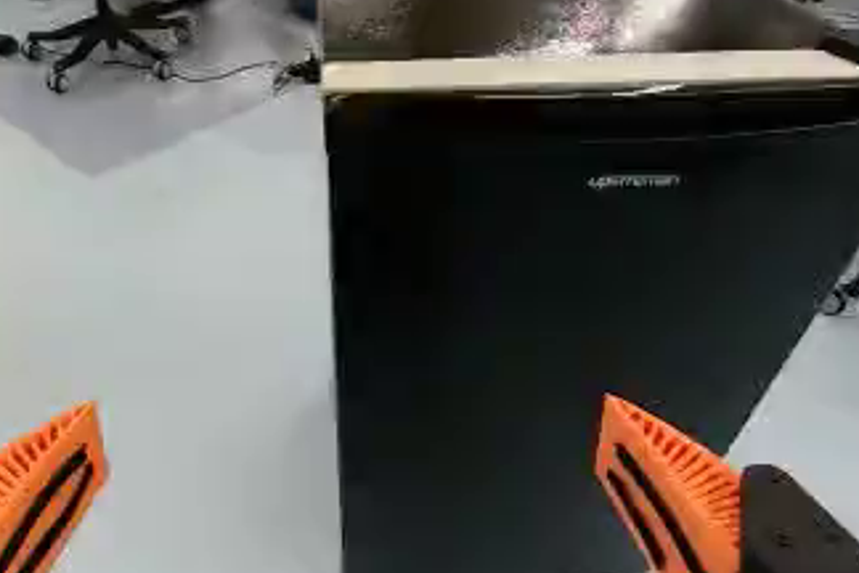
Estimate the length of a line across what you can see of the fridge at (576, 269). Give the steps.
Real span ≈ 45.7 cm
Edges: (331, 278), (850, 259)
Apparent span = √((850 - 331)² + (278 - 259)²) = 519 px
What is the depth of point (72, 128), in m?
2.084
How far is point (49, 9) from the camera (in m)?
2.999
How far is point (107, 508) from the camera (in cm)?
105.6
